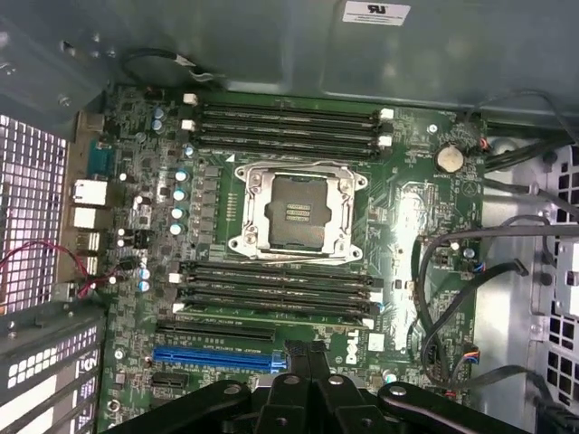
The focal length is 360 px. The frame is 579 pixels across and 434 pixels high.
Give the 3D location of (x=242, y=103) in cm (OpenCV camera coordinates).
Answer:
(-3.6, -9.3, 28.2)

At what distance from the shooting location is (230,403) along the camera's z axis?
92 millimetres

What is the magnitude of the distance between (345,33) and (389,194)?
0.128 meters

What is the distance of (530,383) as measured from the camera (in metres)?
0.278

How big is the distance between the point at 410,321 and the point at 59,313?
25.8cm

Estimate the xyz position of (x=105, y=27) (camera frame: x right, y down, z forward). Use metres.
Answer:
(-0.107, -0.113, 0.205)

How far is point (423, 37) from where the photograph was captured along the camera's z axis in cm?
19.0

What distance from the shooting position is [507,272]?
287mm

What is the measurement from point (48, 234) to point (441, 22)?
0.267 m

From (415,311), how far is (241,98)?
216 millimetres

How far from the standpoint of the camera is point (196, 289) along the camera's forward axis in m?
0.274

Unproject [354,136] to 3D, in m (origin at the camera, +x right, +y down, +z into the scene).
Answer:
(0.051, -0.066, 0.279)

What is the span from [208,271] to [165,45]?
16.1 cm

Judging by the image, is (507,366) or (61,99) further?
(507,366)

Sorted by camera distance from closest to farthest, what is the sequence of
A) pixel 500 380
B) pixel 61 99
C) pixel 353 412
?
pixel 353 412, pixel 61 99, pixel 500 380

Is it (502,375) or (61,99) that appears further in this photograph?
(502,375)

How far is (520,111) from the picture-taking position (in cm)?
27.3

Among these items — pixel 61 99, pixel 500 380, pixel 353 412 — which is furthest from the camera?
pixel 500 380

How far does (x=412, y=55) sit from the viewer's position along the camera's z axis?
0.210m

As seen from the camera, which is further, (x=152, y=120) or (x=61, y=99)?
(x=152, y=120)

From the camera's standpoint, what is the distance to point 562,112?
26.3cm

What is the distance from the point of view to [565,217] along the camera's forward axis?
274mm

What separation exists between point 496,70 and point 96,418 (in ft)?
1.236
